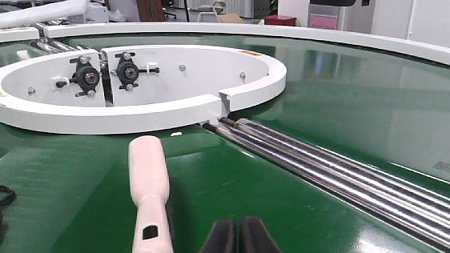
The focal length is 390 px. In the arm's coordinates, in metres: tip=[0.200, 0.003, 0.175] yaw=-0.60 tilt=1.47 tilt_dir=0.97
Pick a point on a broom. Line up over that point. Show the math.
Broom: pixel (151, 202)
Where the gripper would land: below the picture
Gap right in the picture ≈ -0.070 m
Gap up in the picture ≈ 0.184 m
Picture right, in the arm's axes = (cos(yaw), sin(yaw)) = (cos(-0.60), sin(-0.60)) = (0.825, -0.565)
Picture up, in the arm's axes = (-sin(yaw), cos(yaw)) = (0.565, 0.825)
Move = gap right * picture right + gap up * picture up = -0.070 * (0.825, -0.565) + 0.184 * (0.565, 0.825) = (0.046, 0.191) m
Goal = tip + move = (0.200, 0.003) + (0.046, 0.191) = (0.246, 0.194) m
Distance to move = sqrt(0.046^2 + 0.191^2) = 0.196 m
Lined up to begin with (within 0.02 m)? 0.196 >= 0.02, so no
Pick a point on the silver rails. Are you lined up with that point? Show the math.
Silver rails: pixel (363, 184)
Where the gripper would land: below the picture
Gap right in the picture ≈ 0.163 m
Gap up in the picture ≈ 0.325 m
Picture right, in the arm's axes = (cos(yaw), sin(yaw)) = (cos(-0.60), sin(-0.60)) = (0.825, -0.565)
Picture up, in the arm's axes = (-sin(yaw), cos(yaw)) = (0.565, 0.825)
Move = gap right * picture right + gap up * picture up = 0.163 * (0.825, -0.565) + 0.325 * (0.565, 0.825) = (0.318, 0.176) m
Goal = tip + move = (0.200, 0.003) + (0.318, 0.176) = (0.518, 0.179) m
Distance to move = sqrt(0.318^2 + 0.176^2) = 0.363 m
Lined up (within 0.02 m)? 0.363 >= 0.02, so no
